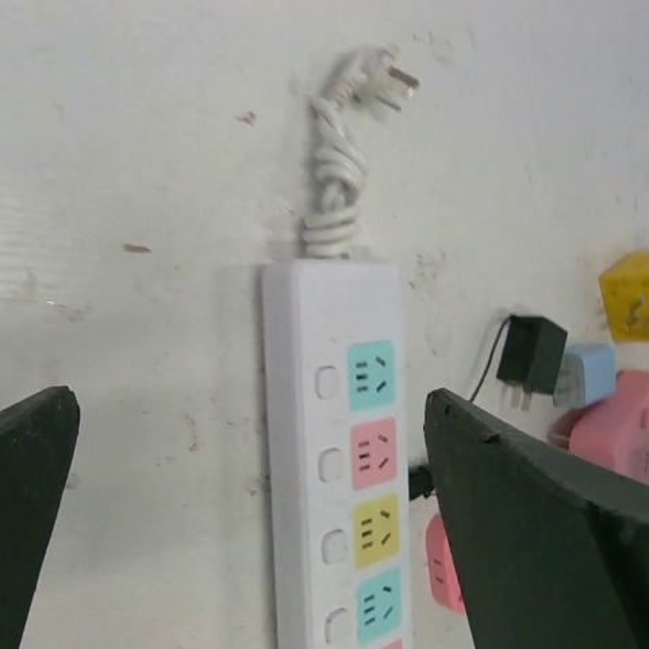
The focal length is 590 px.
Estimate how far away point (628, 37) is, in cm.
49.2
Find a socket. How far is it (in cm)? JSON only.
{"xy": [373, 436], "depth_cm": 31.1}
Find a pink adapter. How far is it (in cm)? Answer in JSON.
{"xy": [615, 436], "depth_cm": 42.7}
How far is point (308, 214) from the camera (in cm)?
32.6
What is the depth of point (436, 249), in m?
0.379
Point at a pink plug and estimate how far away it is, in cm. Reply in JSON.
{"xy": [441, 587], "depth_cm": 38.7}
